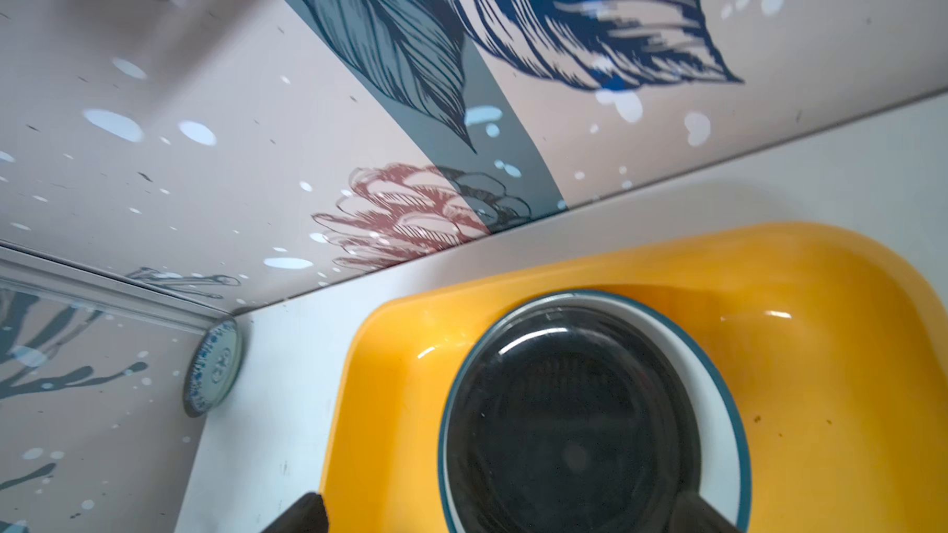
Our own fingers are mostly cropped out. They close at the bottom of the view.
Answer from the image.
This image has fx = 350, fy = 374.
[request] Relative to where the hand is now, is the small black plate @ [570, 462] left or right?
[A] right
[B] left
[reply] A
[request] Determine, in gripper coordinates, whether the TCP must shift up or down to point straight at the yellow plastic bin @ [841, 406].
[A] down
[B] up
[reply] A
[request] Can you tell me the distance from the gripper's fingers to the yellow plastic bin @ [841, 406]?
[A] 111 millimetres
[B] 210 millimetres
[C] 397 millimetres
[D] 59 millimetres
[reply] B
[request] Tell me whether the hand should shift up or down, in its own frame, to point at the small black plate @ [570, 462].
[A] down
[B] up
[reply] A
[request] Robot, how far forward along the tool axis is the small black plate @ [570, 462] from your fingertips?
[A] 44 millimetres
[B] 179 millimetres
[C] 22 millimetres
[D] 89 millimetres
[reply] D
